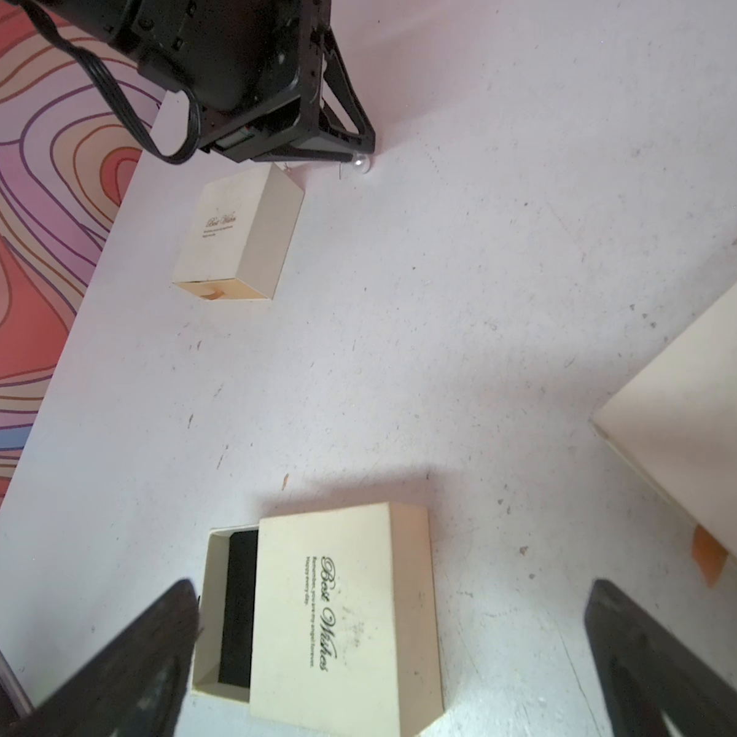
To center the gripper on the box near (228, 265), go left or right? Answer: left
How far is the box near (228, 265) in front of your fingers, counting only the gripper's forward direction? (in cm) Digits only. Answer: 24
